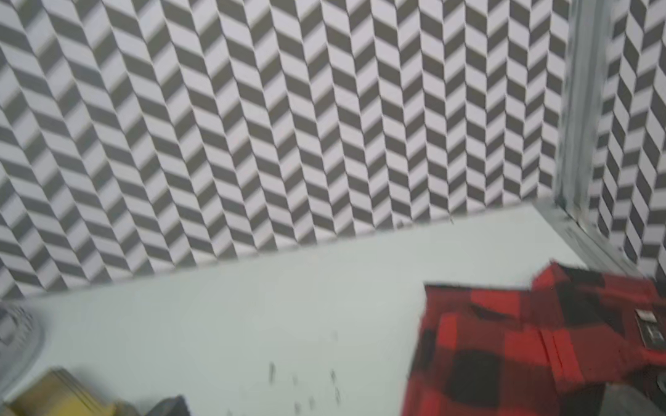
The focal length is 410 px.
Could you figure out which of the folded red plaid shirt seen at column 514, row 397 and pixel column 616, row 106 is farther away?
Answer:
pixel column 616, row 106
